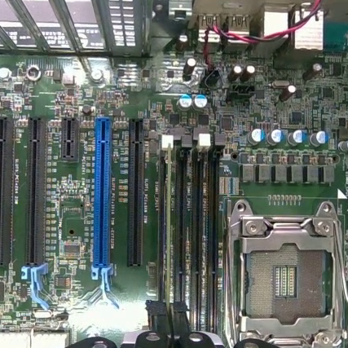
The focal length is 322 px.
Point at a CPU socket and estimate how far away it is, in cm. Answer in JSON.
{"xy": [286, 277], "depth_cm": 20.3}
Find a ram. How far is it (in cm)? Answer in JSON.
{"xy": [164, 230], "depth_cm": 20.1}
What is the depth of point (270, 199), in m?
0.21
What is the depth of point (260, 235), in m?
0.20
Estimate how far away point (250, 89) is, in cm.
20.1
